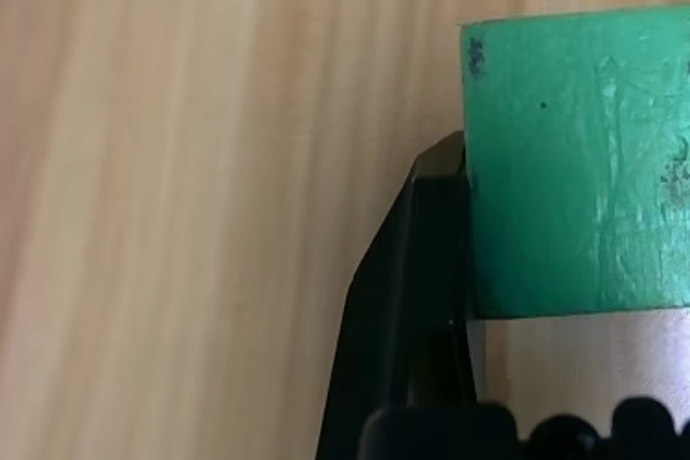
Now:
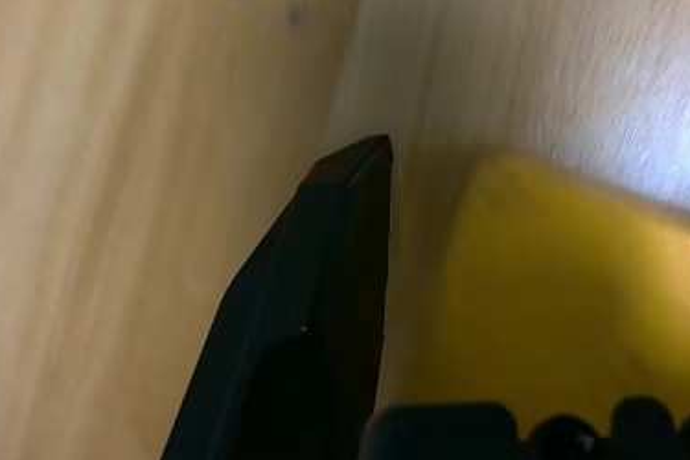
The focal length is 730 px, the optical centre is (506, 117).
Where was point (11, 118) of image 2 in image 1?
out of view
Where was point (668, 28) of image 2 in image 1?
out of view
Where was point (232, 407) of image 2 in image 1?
on the gripper
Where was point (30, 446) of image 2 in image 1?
out of view
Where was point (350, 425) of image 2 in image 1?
on the gripper
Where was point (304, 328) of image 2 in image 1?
on the gripper
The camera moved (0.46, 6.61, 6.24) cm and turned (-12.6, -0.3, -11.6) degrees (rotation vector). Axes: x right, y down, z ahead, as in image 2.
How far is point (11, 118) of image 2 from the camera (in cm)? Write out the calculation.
Match in image 1: out of view, so can't triangulate
Depth by eye ≈ 13.6 cm
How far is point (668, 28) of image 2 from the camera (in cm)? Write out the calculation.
Match in image 1: out of view, so can't triangulate
Depth by eye ≈ 13.1 cm
